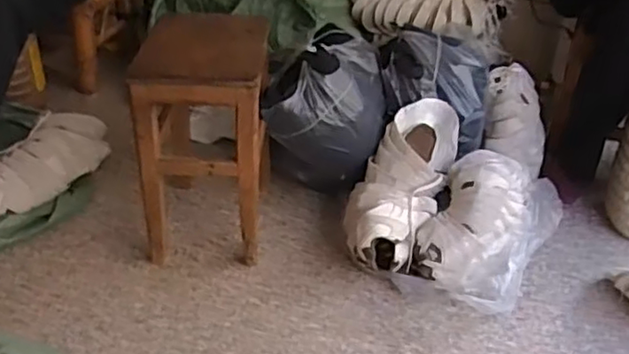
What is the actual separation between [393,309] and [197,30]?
0.63 metres

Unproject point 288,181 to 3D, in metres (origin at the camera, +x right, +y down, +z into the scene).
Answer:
(-0.063, 0.012, 1.575)

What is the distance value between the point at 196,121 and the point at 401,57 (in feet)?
1.89

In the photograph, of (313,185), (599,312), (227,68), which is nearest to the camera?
(227,68)

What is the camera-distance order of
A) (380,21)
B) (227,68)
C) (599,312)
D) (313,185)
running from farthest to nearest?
(380,21) → (313,185) → (599,312) → (227,68)

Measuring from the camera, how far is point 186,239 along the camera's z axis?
1.35 metres

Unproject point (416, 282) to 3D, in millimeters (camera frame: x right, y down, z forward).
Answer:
(197, 204, 1249)

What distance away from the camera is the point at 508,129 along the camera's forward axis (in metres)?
1.56

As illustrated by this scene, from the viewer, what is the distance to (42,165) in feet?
4.42

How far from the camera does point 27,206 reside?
130.7cm

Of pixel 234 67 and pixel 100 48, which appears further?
pixel 100 48

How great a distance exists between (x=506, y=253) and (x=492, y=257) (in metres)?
0.03

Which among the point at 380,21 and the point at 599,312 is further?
the point at 380,21

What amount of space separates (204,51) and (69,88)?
0.90m

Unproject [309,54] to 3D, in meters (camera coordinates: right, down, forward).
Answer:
(-0.010, -0.255, 1.348)

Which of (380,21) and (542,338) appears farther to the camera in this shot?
(380,21)

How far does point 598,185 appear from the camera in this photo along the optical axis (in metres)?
1.53

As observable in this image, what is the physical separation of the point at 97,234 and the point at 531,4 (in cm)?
142.3

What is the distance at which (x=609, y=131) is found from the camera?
1.49 m

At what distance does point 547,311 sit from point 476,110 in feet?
1.61

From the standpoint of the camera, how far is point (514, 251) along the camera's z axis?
1.24 meters

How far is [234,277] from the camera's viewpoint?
49.88 inches

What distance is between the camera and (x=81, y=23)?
1822mm
